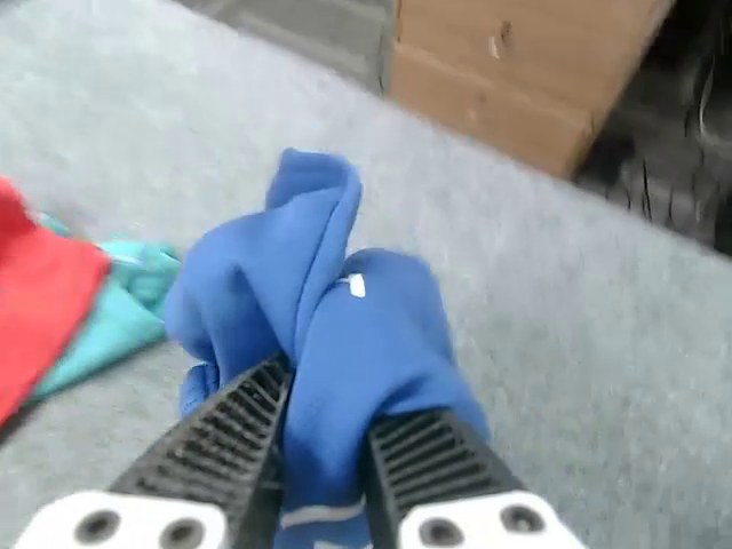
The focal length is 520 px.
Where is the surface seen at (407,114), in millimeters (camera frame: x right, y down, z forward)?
(41, -131, 442)

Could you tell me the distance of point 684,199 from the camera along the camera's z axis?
4.046 ft

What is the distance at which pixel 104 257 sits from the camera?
1.186ft

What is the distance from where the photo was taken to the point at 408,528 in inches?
2.89

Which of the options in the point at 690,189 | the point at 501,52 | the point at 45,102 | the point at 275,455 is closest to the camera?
the point at 275,455

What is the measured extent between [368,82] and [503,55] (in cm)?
48.1

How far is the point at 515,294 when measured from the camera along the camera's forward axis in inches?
14.40

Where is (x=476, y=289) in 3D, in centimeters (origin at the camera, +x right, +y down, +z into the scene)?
(8.3, 1.5, 36.9)

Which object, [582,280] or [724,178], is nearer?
[582,280]

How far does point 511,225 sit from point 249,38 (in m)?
0.304

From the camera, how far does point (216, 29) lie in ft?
1.645

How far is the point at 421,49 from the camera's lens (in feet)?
3.882

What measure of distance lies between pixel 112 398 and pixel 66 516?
0.306 meters

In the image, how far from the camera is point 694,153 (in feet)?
4.224

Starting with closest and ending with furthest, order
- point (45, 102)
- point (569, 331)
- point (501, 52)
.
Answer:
point (569, 331), point (45, 102), point (501, 52)

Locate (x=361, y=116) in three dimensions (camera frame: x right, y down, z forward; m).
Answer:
(0.002, -0.131, 0.444)

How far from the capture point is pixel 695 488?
1.008 feet

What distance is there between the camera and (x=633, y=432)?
323 millimetres

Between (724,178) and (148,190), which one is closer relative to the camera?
(148,190)

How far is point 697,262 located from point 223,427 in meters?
0.383

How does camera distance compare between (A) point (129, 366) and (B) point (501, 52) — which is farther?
(B) point (501, 52)

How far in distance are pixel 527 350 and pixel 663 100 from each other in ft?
4.333

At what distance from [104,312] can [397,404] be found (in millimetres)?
316
